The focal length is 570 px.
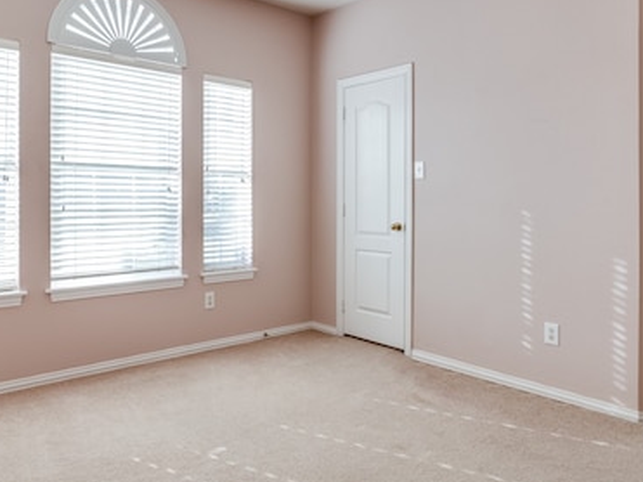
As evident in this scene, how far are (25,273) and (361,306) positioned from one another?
257 centimetres

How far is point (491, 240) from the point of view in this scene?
3.87 metres

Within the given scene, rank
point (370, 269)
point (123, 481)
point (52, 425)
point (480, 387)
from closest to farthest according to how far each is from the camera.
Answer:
point (123, 481) < point (52, 425) < point (480, 387) < point (370, 269)

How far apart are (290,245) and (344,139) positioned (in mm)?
1027

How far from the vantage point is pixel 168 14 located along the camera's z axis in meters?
4.03

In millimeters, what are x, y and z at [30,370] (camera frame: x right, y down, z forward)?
(-1817, 802, 3499)

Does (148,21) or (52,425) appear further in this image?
(148,21)

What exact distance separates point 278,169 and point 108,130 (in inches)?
60.8

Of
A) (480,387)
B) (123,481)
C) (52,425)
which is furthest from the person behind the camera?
(480,387)

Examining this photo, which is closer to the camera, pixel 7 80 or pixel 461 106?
pixel 7 80

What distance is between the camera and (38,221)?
3480 mm

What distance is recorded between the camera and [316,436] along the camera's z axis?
2.92 m

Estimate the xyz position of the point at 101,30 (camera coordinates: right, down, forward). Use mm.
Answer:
(-1481, -1418, 3696)

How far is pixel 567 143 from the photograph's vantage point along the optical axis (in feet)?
11.3

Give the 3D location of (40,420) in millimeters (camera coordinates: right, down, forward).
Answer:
(-1492, 948, 2995)

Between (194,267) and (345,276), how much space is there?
1.31m

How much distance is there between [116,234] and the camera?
3898 millimetres

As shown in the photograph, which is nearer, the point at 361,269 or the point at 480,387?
the point at 480,387

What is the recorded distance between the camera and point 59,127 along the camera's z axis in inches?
140

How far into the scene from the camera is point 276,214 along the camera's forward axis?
4.90 m

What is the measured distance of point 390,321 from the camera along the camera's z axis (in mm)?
4565

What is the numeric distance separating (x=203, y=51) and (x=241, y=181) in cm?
106

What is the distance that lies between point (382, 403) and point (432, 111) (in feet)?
6.75
